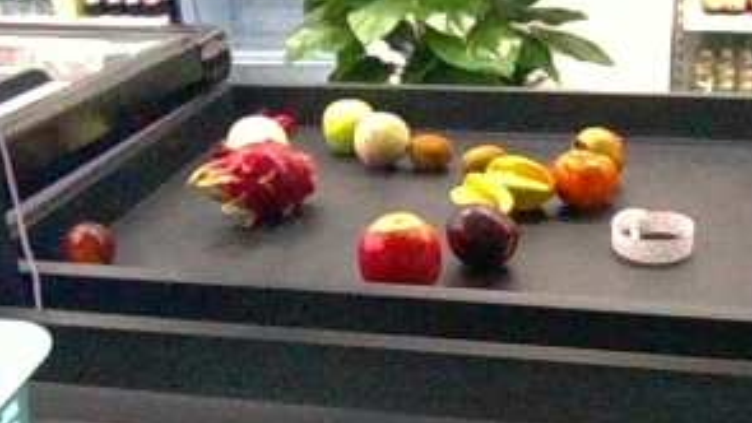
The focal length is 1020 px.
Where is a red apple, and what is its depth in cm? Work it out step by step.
Pixel: (401, 250)
Endpoints: (360, 248), (439, 248)
Span in pixels = 439 − 360 = 79 px
Real span ≈ 8.6 cm
Depth = focal length × real span / span in pixels = 1020 × 8.6 / 79 = 111.0 cm
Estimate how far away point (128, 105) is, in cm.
141.5
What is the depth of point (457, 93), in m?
1.573
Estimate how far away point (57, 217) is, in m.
1.200
